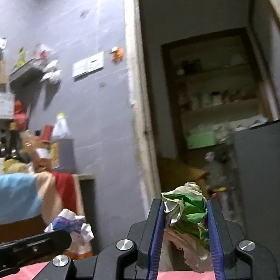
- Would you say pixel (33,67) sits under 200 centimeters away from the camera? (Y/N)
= Y.
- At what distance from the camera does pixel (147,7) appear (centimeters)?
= 165.4
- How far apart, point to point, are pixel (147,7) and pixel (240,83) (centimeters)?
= 117.0
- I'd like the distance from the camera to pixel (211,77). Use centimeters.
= 200.5
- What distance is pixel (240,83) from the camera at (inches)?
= 73.5
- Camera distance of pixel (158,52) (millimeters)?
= 2193
